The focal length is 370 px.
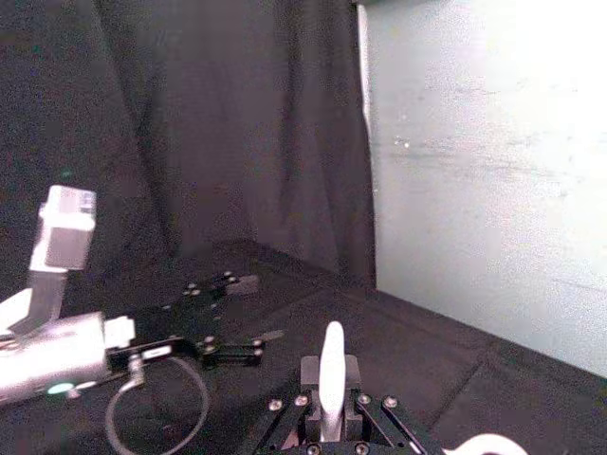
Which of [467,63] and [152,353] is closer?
[152,353]

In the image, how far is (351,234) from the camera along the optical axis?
36.17 inches

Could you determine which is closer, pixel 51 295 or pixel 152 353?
pixel 51 295

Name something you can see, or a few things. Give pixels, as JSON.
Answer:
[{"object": "spoon handle", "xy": [330, 374]}]

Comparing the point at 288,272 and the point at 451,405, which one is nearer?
the point at 451,405

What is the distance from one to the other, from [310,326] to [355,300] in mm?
88

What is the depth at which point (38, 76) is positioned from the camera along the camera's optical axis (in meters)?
0.585

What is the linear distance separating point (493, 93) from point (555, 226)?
25.7 cm

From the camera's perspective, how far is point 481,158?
0.705 m

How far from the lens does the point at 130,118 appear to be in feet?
2.209

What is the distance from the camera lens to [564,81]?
0.577 meters

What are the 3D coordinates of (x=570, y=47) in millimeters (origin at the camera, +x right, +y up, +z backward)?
(405, 273, -560)

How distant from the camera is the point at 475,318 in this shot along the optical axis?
81.7 cm

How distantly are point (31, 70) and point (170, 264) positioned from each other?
398 millimetres

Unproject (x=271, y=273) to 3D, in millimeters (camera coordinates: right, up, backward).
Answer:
(-57, -83, -684)

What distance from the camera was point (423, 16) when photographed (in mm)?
704

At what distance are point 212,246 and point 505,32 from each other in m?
0.682

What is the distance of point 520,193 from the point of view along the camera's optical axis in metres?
0.673
